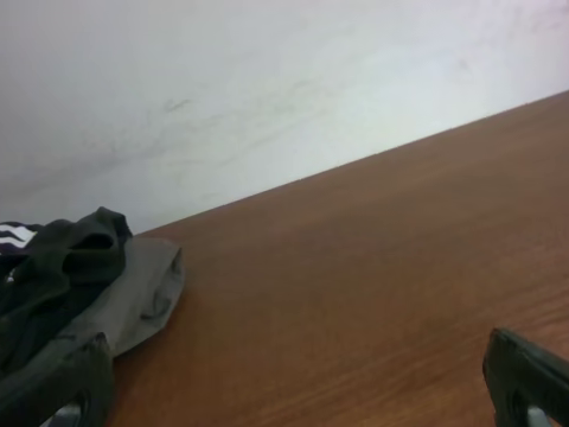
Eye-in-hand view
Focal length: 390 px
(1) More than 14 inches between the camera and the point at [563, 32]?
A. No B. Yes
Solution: B
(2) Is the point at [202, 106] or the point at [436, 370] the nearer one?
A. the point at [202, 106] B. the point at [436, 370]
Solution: B
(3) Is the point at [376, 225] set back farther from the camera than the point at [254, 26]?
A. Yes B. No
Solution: B
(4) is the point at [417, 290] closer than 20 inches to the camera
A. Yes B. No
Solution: A
